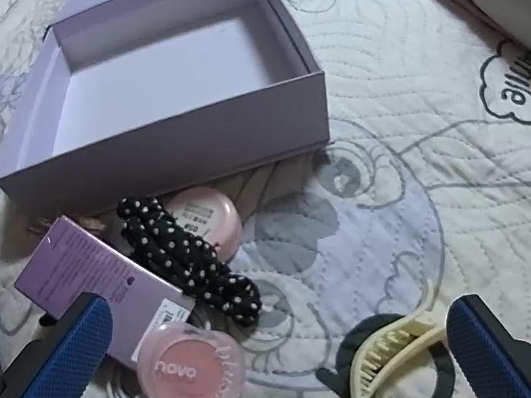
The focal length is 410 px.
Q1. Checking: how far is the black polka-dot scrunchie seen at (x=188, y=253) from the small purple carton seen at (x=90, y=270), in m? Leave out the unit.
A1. 0.054

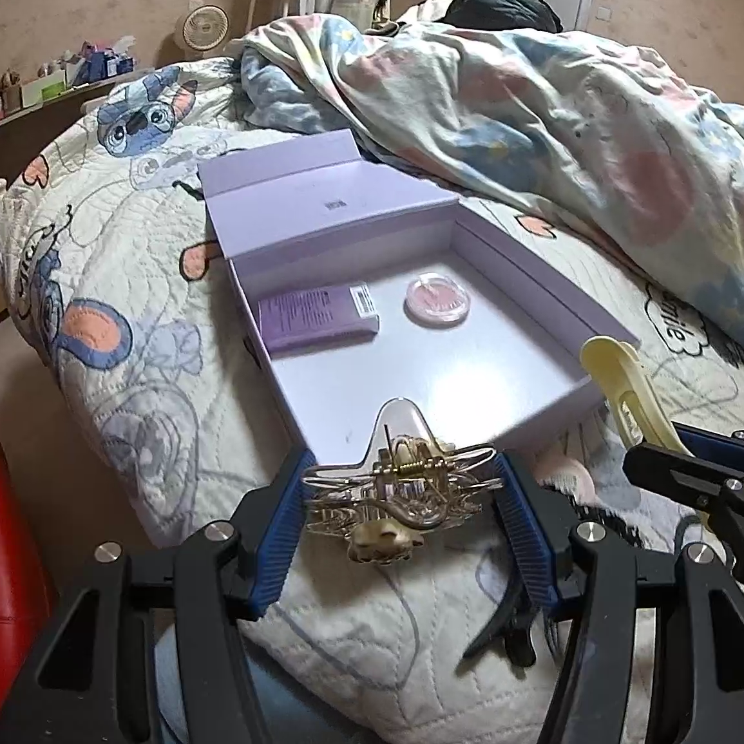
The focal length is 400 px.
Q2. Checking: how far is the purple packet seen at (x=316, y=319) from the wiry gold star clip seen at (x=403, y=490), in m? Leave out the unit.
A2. 0.213

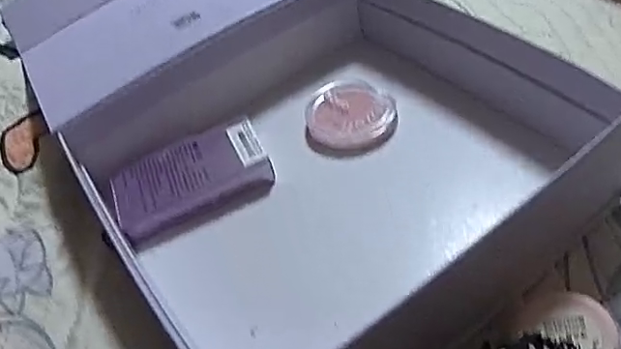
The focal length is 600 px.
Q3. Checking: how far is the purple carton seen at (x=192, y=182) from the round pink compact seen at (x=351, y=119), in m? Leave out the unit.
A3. 0.098

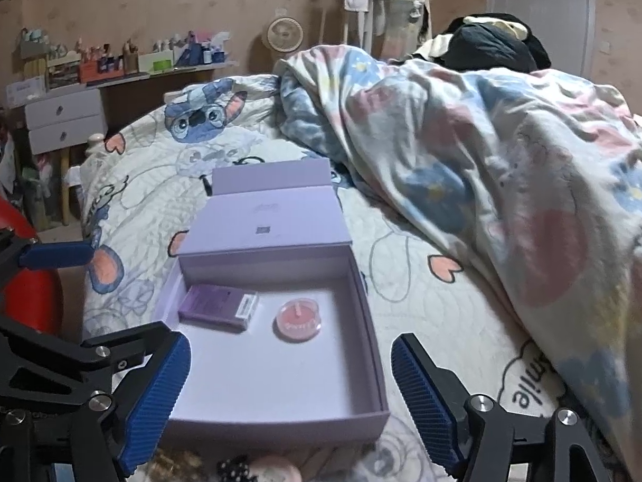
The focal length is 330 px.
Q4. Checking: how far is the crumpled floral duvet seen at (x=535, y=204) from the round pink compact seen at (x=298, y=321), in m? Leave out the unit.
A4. 0.331

